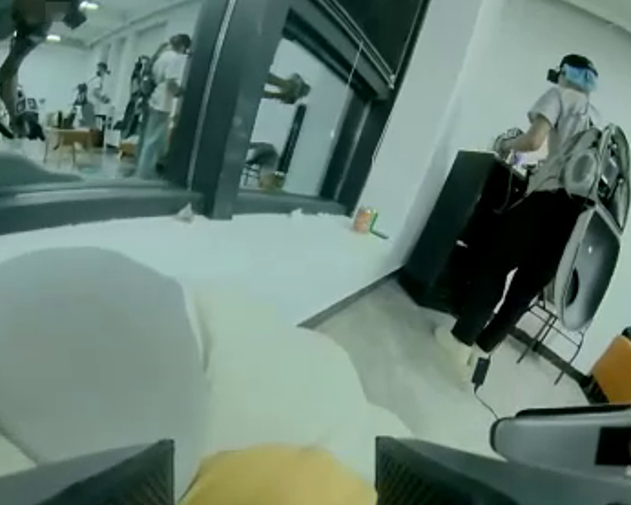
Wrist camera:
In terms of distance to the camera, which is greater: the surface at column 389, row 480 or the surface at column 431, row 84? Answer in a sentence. It's the surface at column 431, row 84.
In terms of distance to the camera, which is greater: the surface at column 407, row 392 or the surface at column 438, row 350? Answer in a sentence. It's the surface at column 438, row 350.
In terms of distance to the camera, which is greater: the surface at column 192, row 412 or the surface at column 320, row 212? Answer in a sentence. It's the surface at column 320, row 212.
